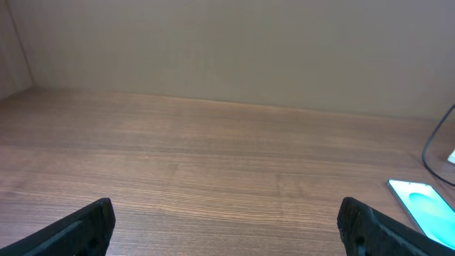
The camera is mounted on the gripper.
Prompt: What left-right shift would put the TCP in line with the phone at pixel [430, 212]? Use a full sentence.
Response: The side-to-side move that centers the gripper on the phone at pixel [430, 212] is 11.5 inches to the right.

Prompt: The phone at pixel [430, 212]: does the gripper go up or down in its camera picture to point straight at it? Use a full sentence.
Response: Pointing the TCP at the phone at pixel [430, 212] means moving it in the image down.

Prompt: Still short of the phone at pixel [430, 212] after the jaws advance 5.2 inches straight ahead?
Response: Yes.

